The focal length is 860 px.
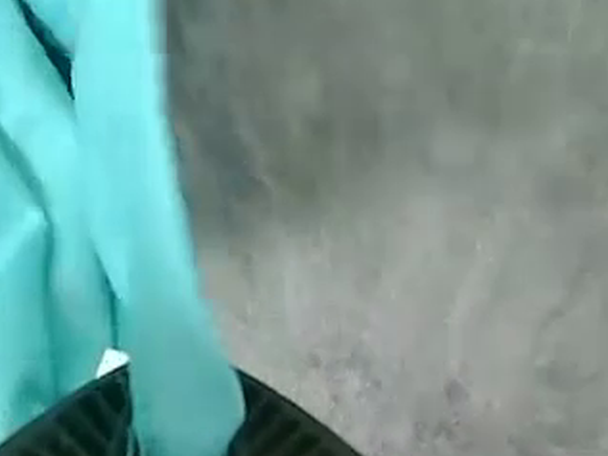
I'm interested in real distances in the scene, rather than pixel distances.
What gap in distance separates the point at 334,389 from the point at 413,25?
0.328ft

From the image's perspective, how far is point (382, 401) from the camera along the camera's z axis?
0.800ft

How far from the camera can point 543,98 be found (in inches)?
8.85

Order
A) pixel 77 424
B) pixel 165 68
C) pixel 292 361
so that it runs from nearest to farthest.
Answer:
pixel 77 424, pixel 165 68, pixel 292 361

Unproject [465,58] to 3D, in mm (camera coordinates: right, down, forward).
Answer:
(40, -42, 220)

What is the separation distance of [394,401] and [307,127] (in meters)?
0.082

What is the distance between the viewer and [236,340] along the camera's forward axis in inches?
9.23

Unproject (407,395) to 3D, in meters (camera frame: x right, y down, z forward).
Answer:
(0.029, 0.047, 0.244)

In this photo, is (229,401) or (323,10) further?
(323,10)

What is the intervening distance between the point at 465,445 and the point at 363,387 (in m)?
0.035

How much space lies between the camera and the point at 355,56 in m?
0.217

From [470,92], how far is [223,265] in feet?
0.254

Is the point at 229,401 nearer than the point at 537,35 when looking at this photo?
Yes

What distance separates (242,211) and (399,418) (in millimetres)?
75

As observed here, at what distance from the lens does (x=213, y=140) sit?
0.717 feet

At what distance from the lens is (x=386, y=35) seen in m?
0.216

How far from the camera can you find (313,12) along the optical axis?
21.2cm

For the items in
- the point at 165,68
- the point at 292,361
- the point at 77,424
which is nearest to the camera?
the point at 77,424

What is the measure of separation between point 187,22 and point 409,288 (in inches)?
3.60

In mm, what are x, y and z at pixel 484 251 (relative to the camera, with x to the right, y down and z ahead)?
(48, 6, 235)

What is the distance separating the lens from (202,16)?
210mm

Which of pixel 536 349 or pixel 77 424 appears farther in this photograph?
pixel 536 349

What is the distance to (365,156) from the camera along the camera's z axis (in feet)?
0.735
